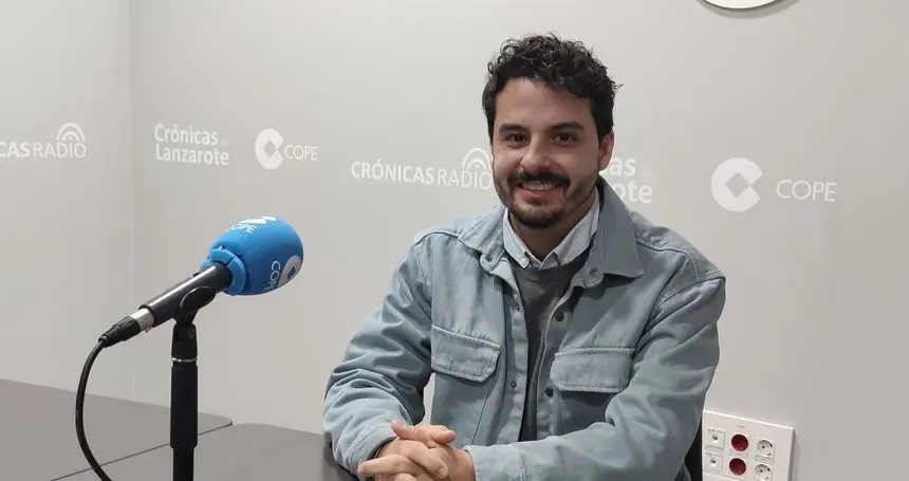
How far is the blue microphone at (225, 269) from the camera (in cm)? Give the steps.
Edges: (100, 336), (300, 268)
True span parallel to the image plane: about 26.0 cm
Apparent span = sqrt((300 - 100)^2 + (336 - 268)^2) = 211 px
Focal length: about 870 px
Distance = focal length * true span / apparent span = 870 * 26.0 / 211 = 107.2 cm
